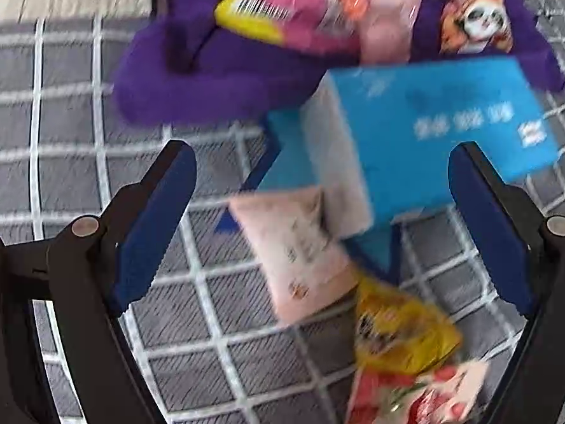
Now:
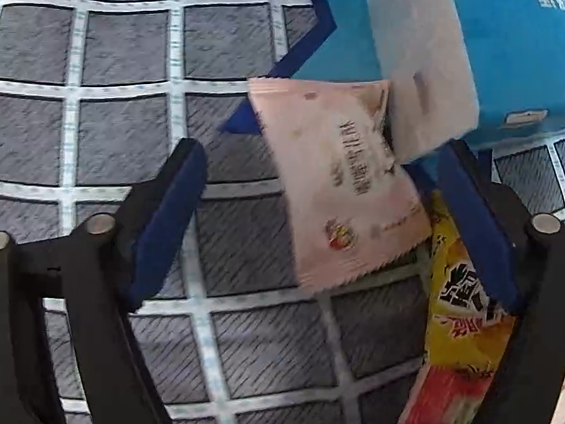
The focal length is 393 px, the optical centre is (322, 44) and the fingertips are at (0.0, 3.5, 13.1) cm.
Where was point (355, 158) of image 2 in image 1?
[303, 243]
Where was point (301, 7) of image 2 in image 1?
[256, 138]
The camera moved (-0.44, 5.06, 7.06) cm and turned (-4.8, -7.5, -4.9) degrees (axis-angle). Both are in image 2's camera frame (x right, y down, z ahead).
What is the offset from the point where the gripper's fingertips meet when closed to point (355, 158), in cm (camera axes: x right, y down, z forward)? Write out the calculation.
In image 1: (303, 243)
Lens distortion: too large to triangulate
Depth by eye ≈ 12.1 cm
Right of the camera ≈ 1.1 cm
Down from the camera ≈ 3.7 cm
Offset = (right, down, depth) - fingertips = (1.1, 3.7, 12.1) - (0.0, 3.5, 13.1) = (1.1, 0.2, -1.0) cm
Between the fingers? yes
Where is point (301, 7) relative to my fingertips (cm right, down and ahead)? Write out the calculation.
In image 1: (256, 138)
Lens distortion: small
Without the rotation = (256, 138) rotated by (4.8, 7.5, 4.9) degrees = (302, 99)
Shift in y = 99 - 7 = 92 px
Pixels from centre = 99 - 44 = 55 px
Depth = (focal length × move down - pixels from centre × move ahead) / shift = (393 × 5.06 - 55 × 7.06) / 92 = (1988.58 - 388.3) / 92 = 1600.28 / 92 = 17.4 cm
Right of the camera = (x - centre x) × depth / focal length = (301 - 322) × 17.4 / 393 = -0.9 cm
Down from the camera = (y - centre y) × depth / focal length = (7 - 44) × 17.4 / 393 = -1.6 cm
Offset = (right, down, depth) - fingertips = (-0.9, -1.6, 17.4) - (0.0, 3.5, 13.1) = (-0.9, -5.1, 4.3) cm
Between the fingers? no
